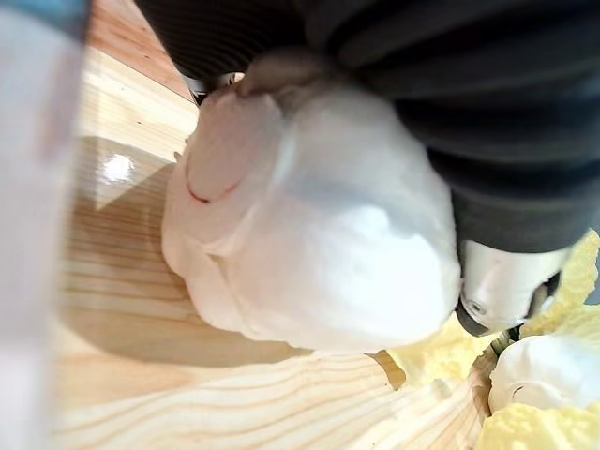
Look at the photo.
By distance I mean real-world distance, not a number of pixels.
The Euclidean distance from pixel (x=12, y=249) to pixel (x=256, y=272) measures 7.2 centimetres.
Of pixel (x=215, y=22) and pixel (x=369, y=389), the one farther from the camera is pixel (x=369, y=389).
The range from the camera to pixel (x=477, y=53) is 4.4 centimetres.
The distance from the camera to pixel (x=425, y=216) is 6.5 centimetres.
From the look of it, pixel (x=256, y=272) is 7.7 centimetres from the camera.
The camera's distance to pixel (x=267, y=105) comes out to 6.4 centimetres.
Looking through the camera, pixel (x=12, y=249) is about 8.1 centimetres away.
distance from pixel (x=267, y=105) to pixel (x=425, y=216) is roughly 4.4 centimetres
